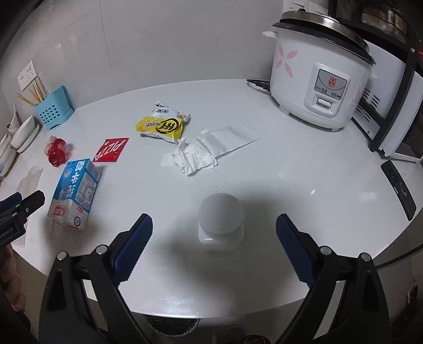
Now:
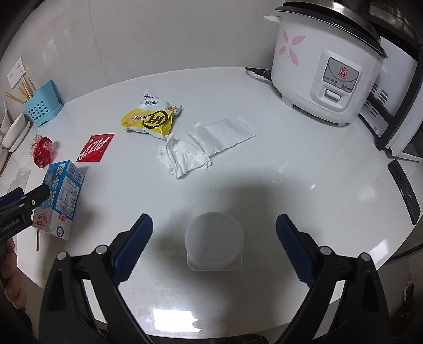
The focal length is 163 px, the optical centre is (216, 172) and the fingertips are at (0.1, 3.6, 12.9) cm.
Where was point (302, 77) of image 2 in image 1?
[296, 87]
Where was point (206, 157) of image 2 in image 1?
[213, 158]
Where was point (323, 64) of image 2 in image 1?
[314, 75]
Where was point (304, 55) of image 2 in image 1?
[298, 68]
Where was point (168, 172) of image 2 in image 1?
[180, 170]
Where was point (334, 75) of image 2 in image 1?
[324, 84]
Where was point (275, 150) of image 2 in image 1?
[273, 152]
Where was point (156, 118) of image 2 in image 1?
[168, 124]
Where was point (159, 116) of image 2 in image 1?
[170, 123]
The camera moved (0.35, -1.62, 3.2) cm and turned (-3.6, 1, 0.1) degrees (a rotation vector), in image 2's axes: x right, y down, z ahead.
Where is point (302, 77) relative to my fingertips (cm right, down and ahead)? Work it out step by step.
Match in image 1: (296, 87)
Lens distortion: too large to triangulate
Estimated depth ≈ 21.2 cm
Right of the camera ≈ 14.7 cm
Down from the camera ≈ -16.1 cm
From the fingertips = (right, down, depth) − fingertips = (14.7, -16.1, 21.2) − (0.1, 3.6, 12.9) = (14.6, -19.7, 8.3) cm
Between the fingers? no
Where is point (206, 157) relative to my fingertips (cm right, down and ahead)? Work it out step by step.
Match in image 1: (213, 158)
Lens distortion: small
Without the rotation = (213, 158) rotated by (3.6, -1, -0.1) degrees = (210, 148)
Parallax in y = 148 − 157 = -9 px, too small to triangulate
Estimated depth ≈ 19.9 cm
Right of the camera = (x − centre x) × depth ÷ focal length = (206 − 216) × 19.9 ÷ 163 = -1.2 cm
Down from the camera = (y − centre y) × depth ÷ focal length = (157 − 172) × 19.9 ÷ 163 = -1.8 cm
From the fingertips = (right, down, depth) − fingertips = (-1.2, -1.8, 19.9) − (0.1, 3.6, 12.9) = (-1.3, -5.4, 7.0) cm
Between the fingers? no
